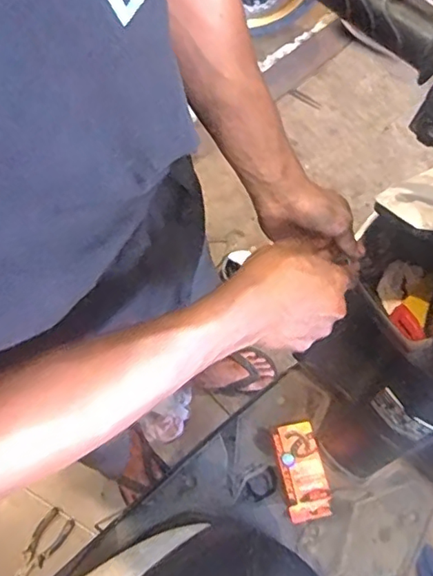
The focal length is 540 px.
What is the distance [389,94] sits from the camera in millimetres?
1869

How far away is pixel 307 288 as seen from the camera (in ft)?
1.384

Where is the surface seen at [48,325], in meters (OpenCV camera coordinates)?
(-0.093, 0.021, 0.302)

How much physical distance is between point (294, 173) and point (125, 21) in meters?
0.297

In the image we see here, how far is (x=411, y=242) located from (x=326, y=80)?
1.347 m

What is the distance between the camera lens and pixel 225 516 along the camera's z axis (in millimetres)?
968

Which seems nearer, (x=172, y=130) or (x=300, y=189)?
(x=172, y=130)

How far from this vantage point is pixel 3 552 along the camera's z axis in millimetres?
1347

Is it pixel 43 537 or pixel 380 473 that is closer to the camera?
pixel 380 473

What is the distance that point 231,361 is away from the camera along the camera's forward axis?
137.3 centimetres

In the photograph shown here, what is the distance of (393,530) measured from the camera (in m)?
0.984

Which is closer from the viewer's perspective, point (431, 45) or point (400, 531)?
point (431, 45)

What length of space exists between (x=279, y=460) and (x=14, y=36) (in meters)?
0.928

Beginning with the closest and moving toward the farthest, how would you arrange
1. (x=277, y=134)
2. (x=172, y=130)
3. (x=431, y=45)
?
(x=172, y=130), (x=431, y=45), (x=277, y=134)

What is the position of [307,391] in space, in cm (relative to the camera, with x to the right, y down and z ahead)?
(18.2, 20.6, 108.3)

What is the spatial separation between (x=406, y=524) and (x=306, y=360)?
0.365 m

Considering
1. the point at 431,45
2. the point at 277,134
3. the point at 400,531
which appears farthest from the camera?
the point at 400,531

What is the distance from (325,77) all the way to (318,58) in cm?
10.3

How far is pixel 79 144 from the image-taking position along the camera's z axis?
25.8 centimetres

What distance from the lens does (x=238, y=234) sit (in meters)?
1.598

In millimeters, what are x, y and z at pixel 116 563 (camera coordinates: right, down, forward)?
(-132, 364, 733)

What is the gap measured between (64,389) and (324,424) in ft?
2.698

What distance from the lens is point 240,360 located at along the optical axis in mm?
1394
